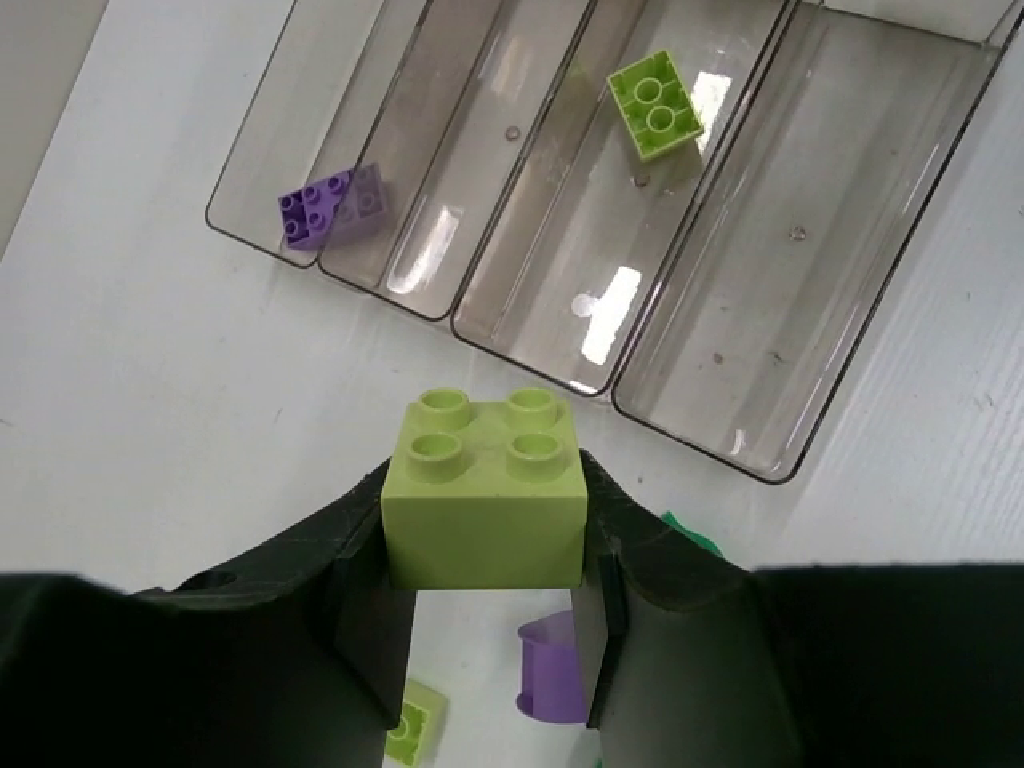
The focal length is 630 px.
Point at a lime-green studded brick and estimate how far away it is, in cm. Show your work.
Position in the image: (485, 487)
Endpoints: (384, 488), (584, 488)
Size in pixels = 584 − 384 = 200 px
Actual size ≈ 3.1 cm
Distance = focal length × actual size ÷ size in pixels = 630 × 3.1 ÷ 200 = 9.8 cm
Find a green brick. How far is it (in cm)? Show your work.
Position in the image: (648, 92)
Endpoints: (624, 119), (687, 91)
Size in pixels = √((687 − 624)² + (119 − 91)²) = 69 px
Actual size ≈ 3.2 cm
Distance = focal length × actual size ÷ size in pixels = 630 × 3.2 ÷ 69 = 29.2 cm
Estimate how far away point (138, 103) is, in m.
0.424
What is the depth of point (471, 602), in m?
0.330
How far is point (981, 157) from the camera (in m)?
0.280
